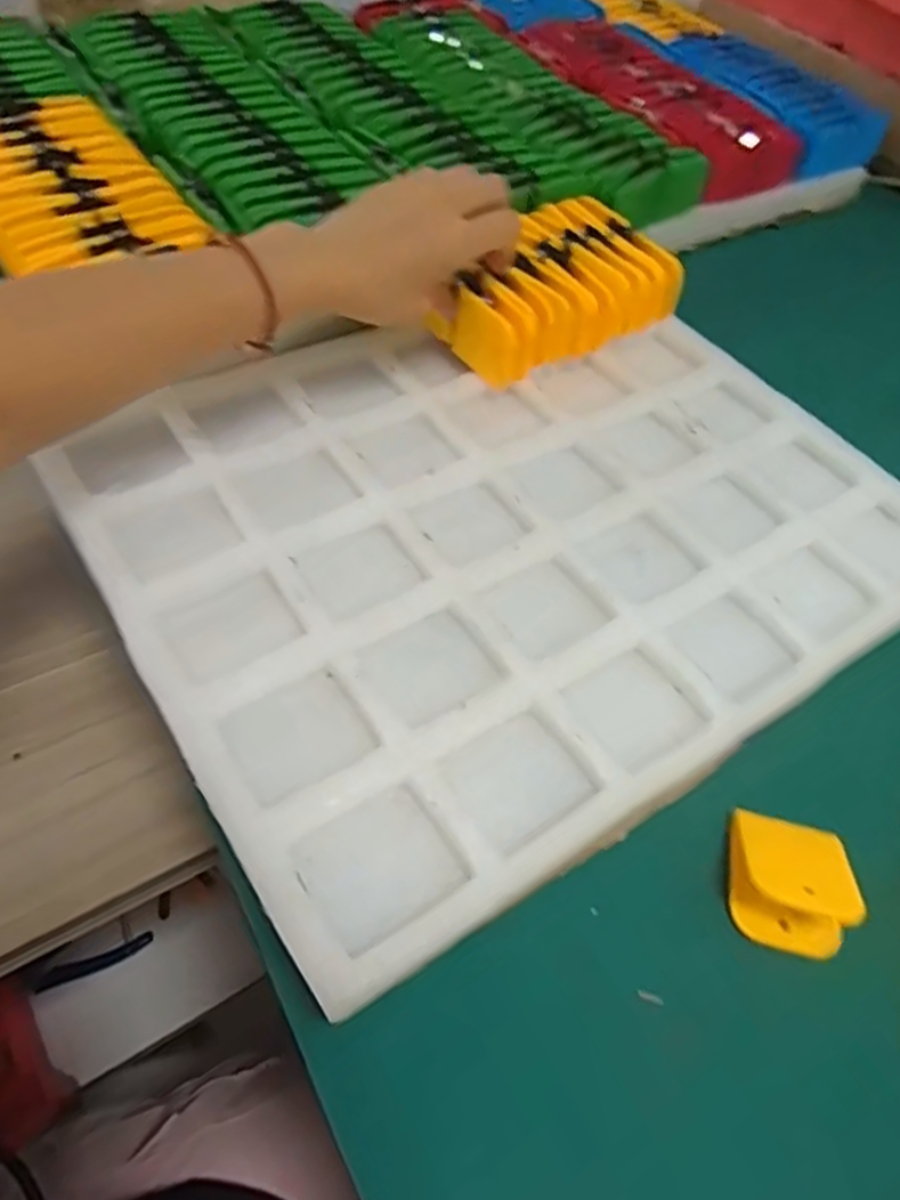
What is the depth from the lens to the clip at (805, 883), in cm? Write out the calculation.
Edge pixels: (798, 824), (798, 956)
True size across the line of sight ≈ 5.7 cm
Apparent size = 956 − 824 = 132 px
Focal length ≈ 790 px
Distance = focal length × true size / apparent size = 790 × 5.7 / 132 = 34.1 cm
